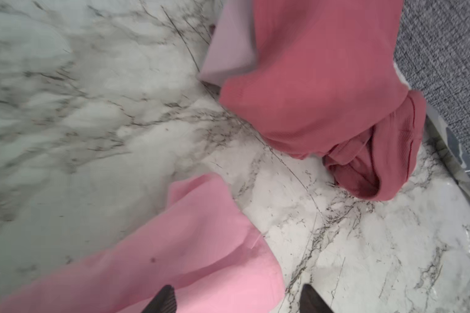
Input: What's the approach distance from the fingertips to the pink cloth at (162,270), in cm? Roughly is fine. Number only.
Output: 4
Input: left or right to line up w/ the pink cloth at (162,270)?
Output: left
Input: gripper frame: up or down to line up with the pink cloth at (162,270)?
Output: down
